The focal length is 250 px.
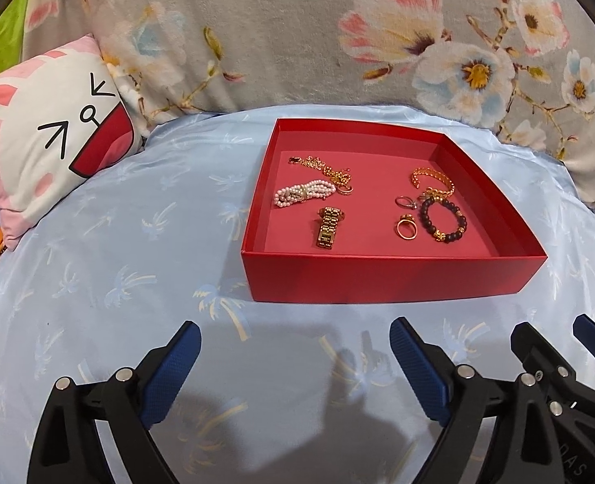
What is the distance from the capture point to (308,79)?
1.257ft

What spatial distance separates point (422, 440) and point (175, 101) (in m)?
0.605

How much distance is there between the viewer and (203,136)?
0.345 meters

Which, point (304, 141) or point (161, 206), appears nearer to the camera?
point (161, 206)

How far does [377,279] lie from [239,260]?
0.106 metres

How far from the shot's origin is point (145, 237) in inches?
8.34

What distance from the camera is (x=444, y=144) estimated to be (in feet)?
0.972

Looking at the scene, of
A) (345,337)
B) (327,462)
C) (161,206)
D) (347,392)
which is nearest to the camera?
(327,462)

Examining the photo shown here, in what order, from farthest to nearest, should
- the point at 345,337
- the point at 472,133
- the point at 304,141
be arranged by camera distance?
the point at 472,133, the point at 304,141, the point at 345,337

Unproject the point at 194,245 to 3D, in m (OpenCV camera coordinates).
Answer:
(-0.089, 0.003, 0.205)

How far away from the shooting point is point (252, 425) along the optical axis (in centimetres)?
10.7

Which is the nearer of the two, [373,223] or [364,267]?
[364,267]

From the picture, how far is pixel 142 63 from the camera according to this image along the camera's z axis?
1.090 feet

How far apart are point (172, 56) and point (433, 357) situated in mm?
543

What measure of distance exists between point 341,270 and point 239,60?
1.365ft

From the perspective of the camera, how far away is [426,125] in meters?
0.369

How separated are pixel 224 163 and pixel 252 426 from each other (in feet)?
0.969

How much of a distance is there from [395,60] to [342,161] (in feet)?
0.780

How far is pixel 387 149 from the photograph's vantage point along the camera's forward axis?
32.3 cm

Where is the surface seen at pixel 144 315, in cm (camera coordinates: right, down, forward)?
(-11.1, 5.3, 15.3)

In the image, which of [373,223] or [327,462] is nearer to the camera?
[327,462]

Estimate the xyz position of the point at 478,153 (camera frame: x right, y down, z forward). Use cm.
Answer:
(29.8, -14.7, 31.5)

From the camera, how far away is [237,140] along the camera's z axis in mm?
343
